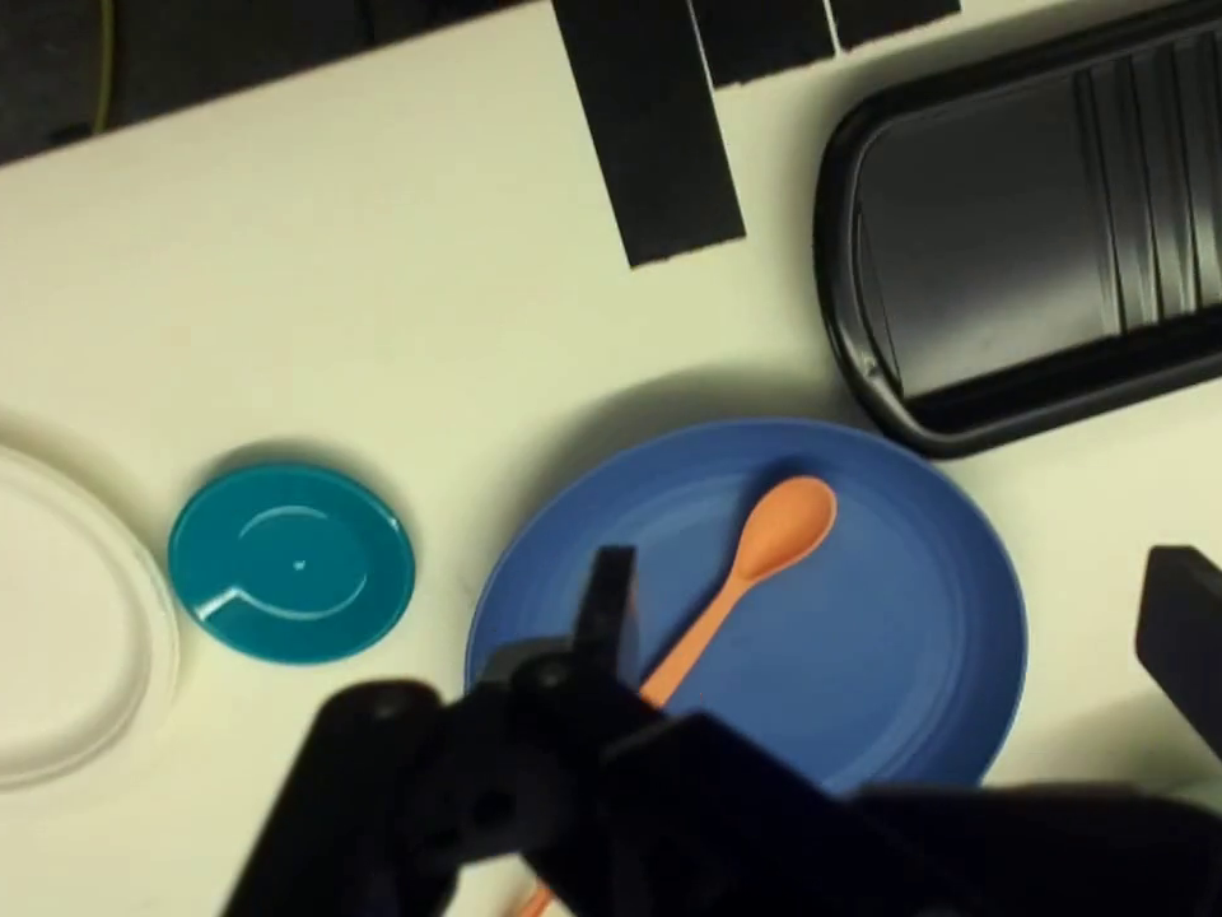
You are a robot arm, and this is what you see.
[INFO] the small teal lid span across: 9.9cm
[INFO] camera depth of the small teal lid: 40.2cm
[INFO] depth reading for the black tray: 39.7cm
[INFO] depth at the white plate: 40.1cm
